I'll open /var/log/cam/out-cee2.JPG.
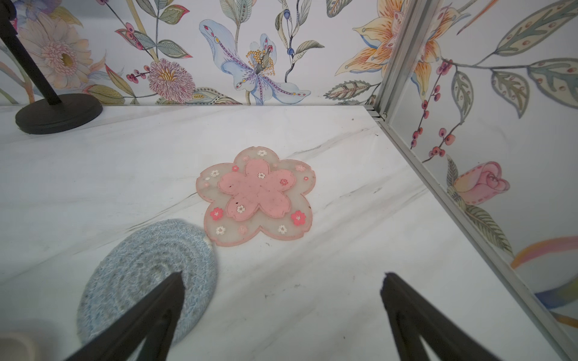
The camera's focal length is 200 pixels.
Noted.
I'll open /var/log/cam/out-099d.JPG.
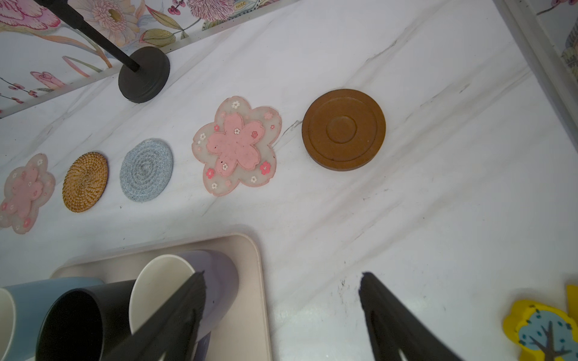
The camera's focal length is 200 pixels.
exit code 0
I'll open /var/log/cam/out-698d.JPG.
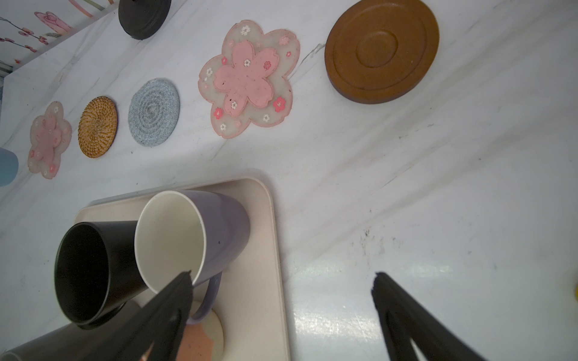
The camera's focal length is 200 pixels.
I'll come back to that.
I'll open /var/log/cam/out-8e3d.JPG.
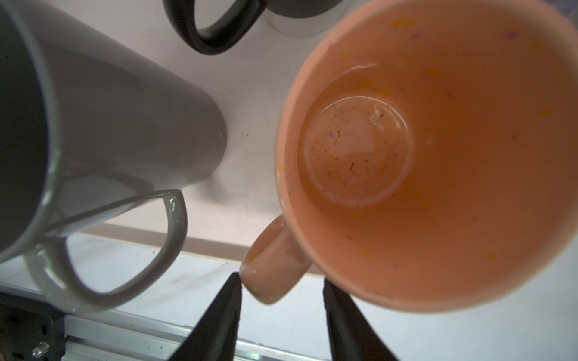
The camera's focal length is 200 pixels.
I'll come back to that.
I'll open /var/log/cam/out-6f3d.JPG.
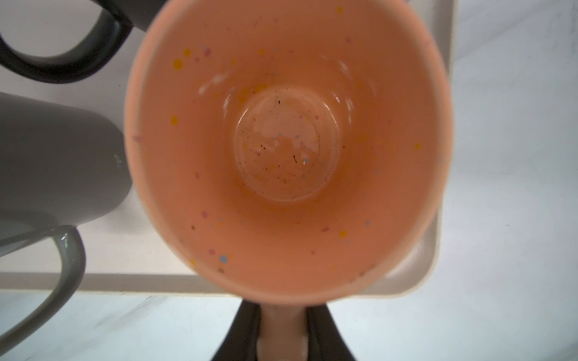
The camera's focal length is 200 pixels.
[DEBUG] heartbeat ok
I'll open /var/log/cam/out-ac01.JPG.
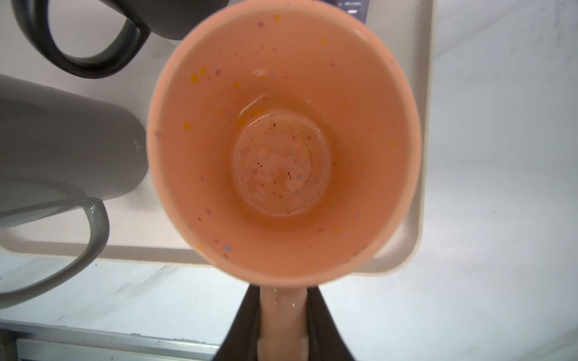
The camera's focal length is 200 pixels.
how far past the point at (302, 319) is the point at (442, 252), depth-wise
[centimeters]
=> around 9.8 centimetres
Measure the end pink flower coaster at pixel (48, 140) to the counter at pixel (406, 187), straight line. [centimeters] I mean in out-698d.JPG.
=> around 66.4 centimetres
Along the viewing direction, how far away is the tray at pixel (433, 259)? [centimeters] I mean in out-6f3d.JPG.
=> around 14.1 centimetres
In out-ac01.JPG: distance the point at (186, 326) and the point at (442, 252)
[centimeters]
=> around 23.5 centimetres
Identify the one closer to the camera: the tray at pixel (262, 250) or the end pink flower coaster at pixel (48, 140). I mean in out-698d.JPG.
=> the tray
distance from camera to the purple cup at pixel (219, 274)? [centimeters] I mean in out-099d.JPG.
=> around 22.7 centimetres
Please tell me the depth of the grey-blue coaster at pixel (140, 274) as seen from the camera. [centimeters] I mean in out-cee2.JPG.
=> around 17.8 centimetres
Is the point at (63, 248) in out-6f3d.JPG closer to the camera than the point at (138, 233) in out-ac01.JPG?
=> yes
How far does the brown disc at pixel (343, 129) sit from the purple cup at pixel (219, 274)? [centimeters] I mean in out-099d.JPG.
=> around 22.9 centimetres
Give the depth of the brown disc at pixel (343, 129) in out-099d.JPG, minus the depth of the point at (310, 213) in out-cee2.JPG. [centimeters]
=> 4.4 centimetres
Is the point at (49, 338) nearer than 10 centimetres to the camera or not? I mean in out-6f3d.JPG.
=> no
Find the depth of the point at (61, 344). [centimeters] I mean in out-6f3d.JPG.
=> around 17.3 centimetres
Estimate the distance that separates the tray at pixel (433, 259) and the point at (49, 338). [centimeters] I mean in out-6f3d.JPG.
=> around 31.4 centimetres
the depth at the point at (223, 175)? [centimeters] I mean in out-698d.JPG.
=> around 27.4 centimetres
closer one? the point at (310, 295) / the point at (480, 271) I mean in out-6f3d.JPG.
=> the point at (310, 295)
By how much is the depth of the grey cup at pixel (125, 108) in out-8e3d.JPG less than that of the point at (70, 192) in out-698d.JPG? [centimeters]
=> 31.7 centimetres
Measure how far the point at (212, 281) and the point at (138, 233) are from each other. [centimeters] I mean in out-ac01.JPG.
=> around 7.9 centimetres
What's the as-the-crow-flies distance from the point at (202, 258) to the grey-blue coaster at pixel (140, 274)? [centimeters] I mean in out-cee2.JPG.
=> around 5.1 centimetres
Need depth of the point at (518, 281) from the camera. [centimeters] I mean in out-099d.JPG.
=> around 20.2 centimetres
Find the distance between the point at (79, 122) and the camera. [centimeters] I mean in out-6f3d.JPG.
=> around 12.3 centimetres
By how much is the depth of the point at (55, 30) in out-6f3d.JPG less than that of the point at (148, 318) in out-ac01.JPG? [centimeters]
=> 5.3 centimetres
